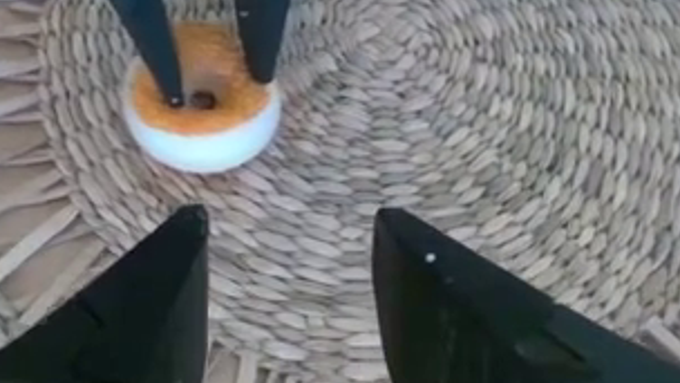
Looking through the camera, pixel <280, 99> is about 246 millimeters away.
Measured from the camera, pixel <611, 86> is 280 millimeters away.
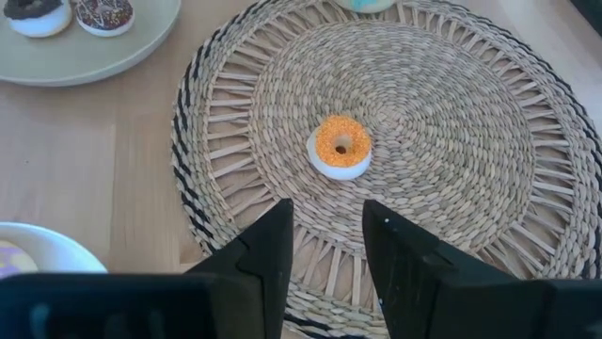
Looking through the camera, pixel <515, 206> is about 232 millimeters away.
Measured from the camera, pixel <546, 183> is 243 millimeters away.
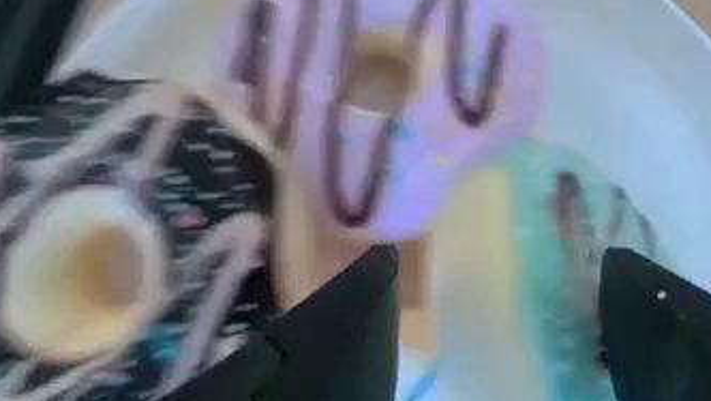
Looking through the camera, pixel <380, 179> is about 152 millimeters away.
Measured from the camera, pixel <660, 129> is 172 millimeters away.
